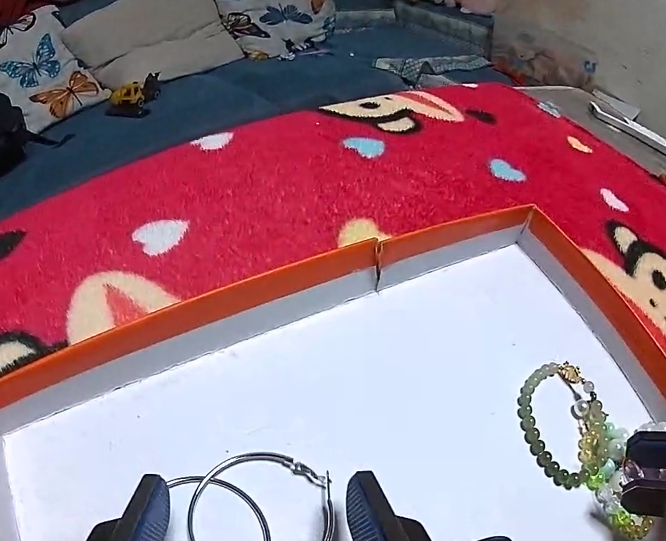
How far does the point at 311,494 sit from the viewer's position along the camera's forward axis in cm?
13.5

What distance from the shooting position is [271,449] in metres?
0.145

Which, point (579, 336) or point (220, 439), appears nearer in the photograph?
point (220, 439)

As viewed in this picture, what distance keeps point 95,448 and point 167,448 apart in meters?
0.029

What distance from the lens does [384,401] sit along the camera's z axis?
165mm

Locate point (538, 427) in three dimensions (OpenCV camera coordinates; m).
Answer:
(0.094, 0.063, 0.166)

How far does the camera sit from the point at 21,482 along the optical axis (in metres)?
0.117

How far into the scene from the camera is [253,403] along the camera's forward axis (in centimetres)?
15.7

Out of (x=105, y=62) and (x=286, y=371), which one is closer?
(x=286, y=371)

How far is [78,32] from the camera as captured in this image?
1140 mm

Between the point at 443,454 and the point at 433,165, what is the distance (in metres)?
0.216

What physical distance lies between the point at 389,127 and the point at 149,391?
0.282 metres

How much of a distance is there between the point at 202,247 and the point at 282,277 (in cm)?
7.1

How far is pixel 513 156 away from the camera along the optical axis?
34.0 centimetres

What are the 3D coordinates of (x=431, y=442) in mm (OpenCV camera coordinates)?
(41, 65, 156)

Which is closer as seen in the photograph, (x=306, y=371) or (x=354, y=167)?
(x=306, y=371)

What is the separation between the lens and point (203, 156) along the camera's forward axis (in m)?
0.289

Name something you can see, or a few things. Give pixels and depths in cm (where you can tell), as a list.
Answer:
- orange tray (186, 304): 15.2 cm
- hoop earrings (256, 526)
